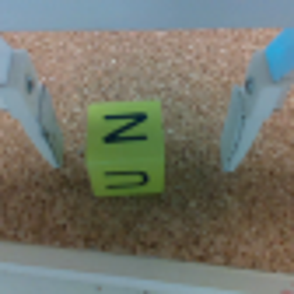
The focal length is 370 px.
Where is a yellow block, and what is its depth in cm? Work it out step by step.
Location: (124, 152)
Endpoints: (89, 148), (162, 148)
Size in the image = 162 − 89 = 73 px
True size ≈ 3.0 cm
Depth = focal length × true size / size in the image = 370 × 3.0 / 73 = 15.2 cm
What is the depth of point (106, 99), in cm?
22.6
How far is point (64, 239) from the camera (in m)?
0.179
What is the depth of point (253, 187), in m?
0.192
